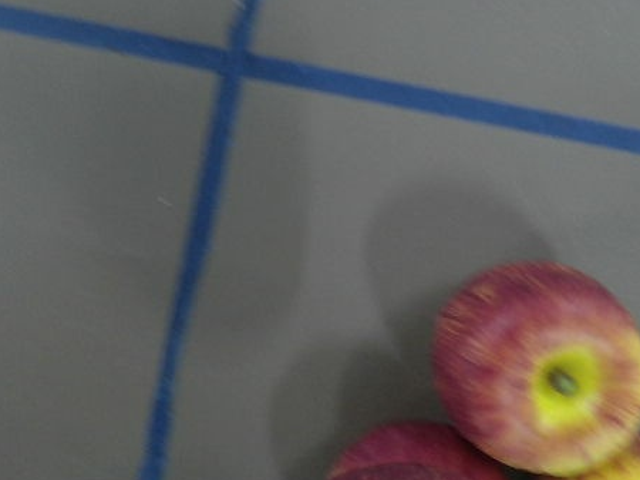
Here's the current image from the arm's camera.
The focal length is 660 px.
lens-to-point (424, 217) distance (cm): 26
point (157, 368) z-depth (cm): 27
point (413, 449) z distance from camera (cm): 23
